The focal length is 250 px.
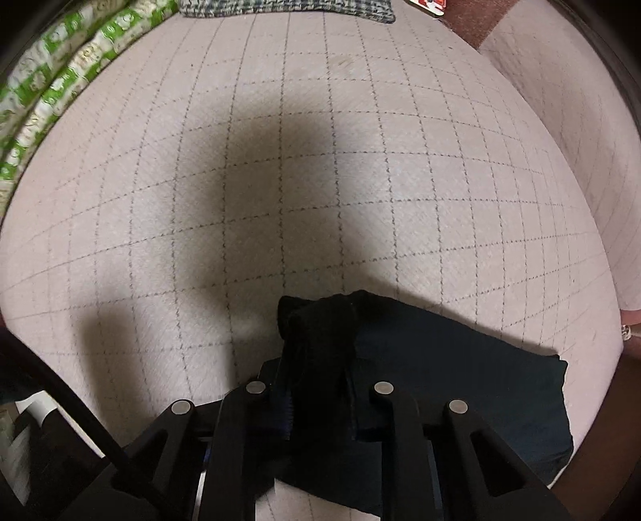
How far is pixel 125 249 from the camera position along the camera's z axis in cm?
11.3

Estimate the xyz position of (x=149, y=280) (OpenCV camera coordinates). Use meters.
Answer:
(-0.092, 0.004, 0.114)

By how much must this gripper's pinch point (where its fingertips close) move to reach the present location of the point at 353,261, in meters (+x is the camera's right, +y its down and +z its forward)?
(0.018, -0.043, 0.001)

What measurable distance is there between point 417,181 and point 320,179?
0.198ft

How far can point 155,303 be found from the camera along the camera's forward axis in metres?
0.114

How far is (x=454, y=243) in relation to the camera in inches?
5.44

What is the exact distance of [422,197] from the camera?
136 millimetres

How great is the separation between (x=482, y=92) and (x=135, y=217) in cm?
31.4

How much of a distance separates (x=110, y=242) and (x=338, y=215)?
13.9 cm

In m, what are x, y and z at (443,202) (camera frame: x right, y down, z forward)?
(0.080, -0.045, 0.138)

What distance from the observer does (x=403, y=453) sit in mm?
48

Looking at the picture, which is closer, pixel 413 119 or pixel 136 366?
pixel 136 366

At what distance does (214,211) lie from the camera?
0.121m

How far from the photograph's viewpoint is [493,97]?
15.8 centimetres

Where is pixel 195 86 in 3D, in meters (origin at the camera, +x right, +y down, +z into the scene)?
(-0.085, -0.130, 0.120)

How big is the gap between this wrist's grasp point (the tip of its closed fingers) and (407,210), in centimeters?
8.9

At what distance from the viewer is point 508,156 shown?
153mm

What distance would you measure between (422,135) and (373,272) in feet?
0.338

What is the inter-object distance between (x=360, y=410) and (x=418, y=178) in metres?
0.131

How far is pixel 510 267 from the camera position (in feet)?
0.477

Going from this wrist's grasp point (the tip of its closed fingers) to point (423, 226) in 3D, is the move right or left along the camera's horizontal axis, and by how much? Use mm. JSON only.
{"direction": "right", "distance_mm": 62}

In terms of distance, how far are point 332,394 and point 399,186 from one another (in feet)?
0.383

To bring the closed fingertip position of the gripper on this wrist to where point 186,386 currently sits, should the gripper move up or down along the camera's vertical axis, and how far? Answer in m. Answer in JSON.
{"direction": "down", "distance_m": 0.027}
